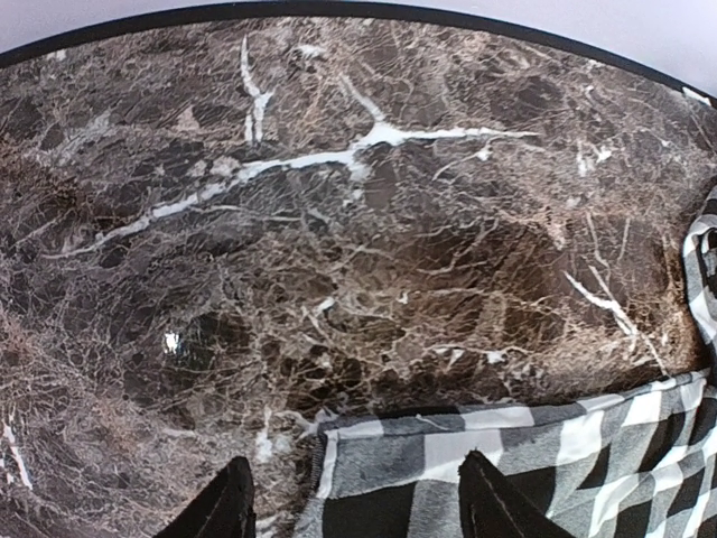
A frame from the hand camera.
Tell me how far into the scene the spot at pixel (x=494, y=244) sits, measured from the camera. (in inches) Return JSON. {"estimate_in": 7.7}
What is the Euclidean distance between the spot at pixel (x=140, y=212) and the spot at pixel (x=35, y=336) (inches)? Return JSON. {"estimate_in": 3.5}
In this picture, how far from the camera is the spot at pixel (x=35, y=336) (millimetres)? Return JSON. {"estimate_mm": 152}
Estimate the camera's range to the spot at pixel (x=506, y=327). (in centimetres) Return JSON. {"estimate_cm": 19.2}
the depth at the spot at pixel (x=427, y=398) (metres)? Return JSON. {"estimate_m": 0.181}
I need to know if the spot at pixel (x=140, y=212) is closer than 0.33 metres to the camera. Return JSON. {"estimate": true}
